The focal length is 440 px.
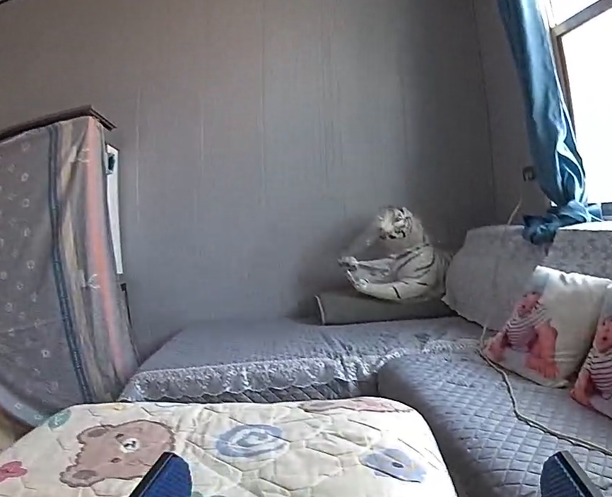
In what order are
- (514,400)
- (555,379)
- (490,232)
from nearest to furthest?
(514,400)
(555,379)
(490,232)

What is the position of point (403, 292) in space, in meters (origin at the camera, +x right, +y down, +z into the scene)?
(0.509, 0.228, 2.234)

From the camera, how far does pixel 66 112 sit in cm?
190.6

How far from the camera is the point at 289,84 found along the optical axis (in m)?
2.502

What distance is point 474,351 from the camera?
4.770ft

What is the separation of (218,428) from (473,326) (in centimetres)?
152.7

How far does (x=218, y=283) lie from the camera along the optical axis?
2461 millimetres

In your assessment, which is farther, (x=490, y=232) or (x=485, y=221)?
(x=485, y=221)

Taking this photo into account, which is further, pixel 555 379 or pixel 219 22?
pixel 219 22

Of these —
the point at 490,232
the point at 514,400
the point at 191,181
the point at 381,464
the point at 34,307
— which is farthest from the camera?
the point at 191,181

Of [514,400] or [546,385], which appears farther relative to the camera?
[546,385]

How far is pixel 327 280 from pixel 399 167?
31.62 inches

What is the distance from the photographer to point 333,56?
2.522 meters

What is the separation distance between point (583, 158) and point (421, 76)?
1.155 metres

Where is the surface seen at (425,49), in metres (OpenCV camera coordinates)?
(0.717, -1.341, 2.570)

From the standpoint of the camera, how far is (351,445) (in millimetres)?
550

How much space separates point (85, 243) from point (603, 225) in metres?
2.183

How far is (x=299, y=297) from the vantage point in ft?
8.182

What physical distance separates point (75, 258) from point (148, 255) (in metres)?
0.582

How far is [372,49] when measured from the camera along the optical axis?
254.2cm

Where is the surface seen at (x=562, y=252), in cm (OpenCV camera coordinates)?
(95.9, -1.9, 143.9)

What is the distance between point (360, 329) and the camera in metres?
2.030

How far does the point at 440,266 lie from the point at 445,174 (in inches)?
24.93
